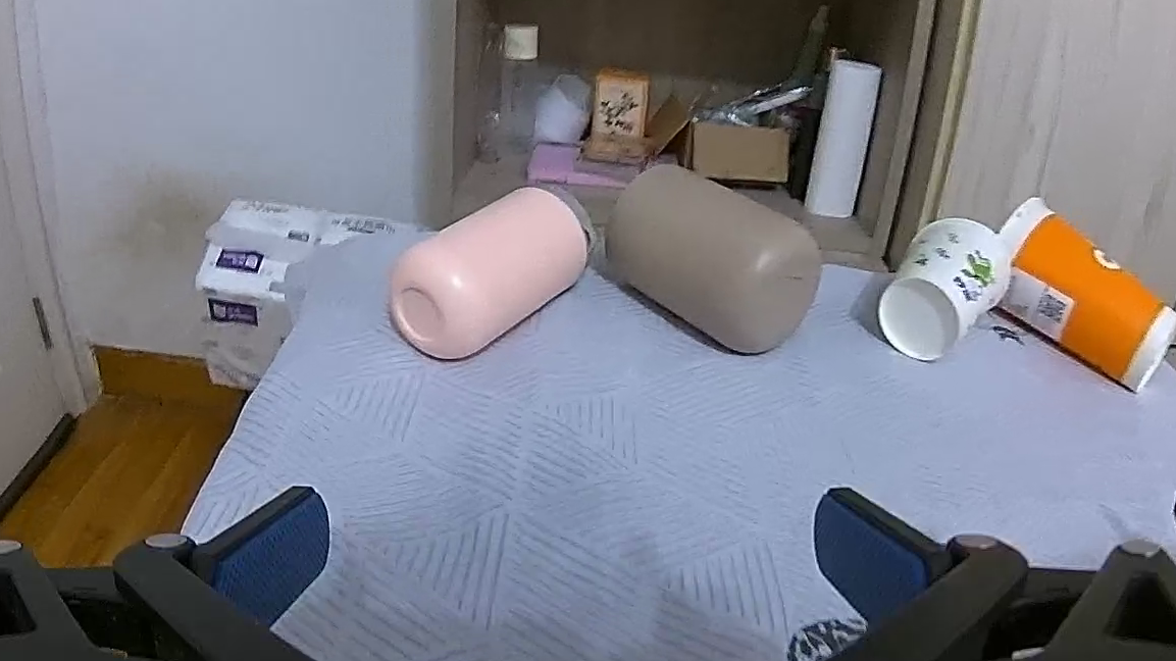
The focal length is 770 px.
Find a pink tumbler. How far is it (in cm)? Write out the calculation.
Pixel: (477, 278)
Edges: (457, 221), (522, 319)
Span in pixels = √((522 − 457)² + (319 − 221)²) = 118 px
True span ≈ 5.9 cm
Distance = focal length × true span ÷ span in pixels = 770 × 5.9 ÷ 118 = 38.5 cm
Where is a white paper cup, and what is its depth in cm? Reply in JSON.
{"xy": [953, 273], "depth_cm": 39.2}
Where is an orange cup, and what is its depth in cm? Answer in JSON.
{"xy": [1083, 301], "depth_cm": 40.3}
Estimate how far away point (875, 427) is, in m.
0.35
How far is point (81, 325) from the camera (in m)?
1.32
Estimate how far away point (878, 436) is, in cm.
34.4
